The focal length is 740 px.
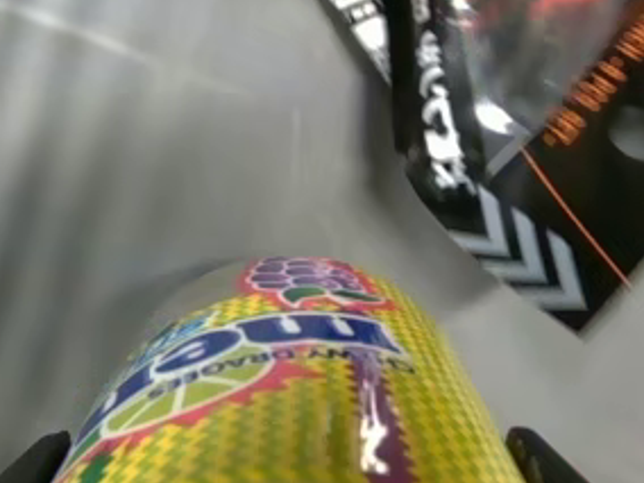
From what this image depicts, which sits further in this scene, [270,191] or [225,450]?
[270,191]

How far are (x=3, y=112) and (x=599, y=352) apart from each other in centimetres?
12.7

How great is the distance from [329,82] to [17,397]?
0.087 metres

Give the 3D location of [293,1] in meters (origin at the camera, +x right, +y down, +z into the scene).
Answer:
(-0.005, -0.044, 0.133)

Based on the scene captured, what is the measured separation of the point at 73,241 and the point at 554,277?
0.285ft

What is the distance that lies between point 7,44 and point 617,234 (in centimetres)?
11.2

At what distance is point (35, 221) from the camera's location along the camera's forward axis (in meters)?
0.137

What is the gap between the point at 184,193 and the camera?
139 mm

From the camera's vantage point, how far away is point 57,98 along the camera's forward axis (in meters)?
0.133

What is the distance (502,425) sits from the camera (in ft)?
0.513

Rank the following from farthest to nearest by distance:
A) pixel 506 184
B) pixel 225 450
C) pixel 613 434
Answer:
pixel 613 434 → pixel 506 184 → pixel 225 450

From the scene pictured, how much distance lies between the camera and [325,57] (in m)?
0.136

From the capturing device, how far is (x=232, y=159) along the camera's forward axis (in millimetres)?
139

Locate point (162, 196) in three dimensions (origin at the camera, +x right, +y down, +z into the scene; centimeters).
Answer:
(-3.1, -0.9, 13.9)

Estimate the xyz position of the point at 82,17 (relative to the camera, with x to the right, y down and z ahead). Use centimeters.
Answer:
(-4.4, -4.1, 13.0)

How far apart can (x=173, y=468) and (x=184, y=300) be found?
81 millimetres

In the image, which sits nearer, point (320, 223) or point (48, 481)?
point (48, 481)

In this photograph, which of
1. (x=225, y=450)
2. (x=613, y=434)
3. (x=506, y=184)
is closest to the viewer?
(x=225, y=450)

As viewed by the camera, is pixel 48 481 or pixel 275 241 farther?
pixel 275 241

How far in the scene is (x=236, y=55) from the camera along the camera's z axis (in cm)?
13.5

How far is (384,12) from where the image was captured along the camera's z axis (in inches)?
4.84

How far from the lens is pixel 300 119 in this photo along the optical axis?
5.45 inches

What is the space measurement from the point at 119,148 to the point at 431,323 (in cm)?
7.0
